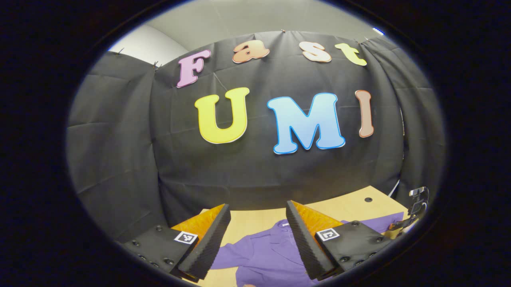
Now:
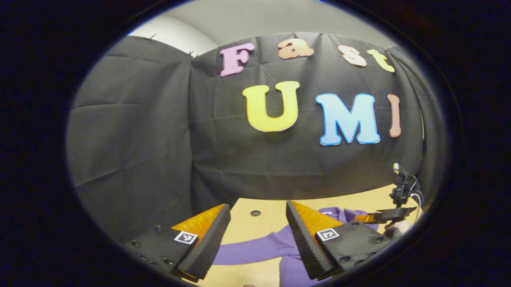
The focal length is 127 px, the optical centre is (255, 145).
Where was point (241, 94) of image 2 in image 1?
[193, 105]
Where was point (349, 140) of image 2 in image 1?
[307, 146]
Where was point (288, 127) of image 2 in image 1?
[239, 138]
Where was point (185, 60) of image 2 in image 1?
[149, 72]
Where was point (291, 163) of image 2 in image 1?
[245, 174]
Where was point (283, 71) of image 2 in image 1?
[235, 77]
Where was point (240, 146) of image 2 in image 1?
[195, 158]
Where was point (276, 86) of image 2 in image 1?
[226, 94]
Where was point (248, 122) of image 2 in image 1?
[200, 135]
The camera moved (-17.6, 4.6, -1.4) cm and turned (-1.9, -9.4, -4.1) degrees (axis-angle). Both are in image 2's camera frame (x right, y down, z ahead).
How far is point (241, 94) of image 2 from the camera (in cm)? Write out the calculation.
Same point in image 1: (193, 105)
Lens distortion: too large to triangulate
Depth ~ 84.7 cm
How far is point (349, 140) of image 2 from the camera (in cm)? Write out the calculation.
Same point in image 1: (307, 146)
Lens distortion: too large to triangulate
Depth ~ 62.4 cm
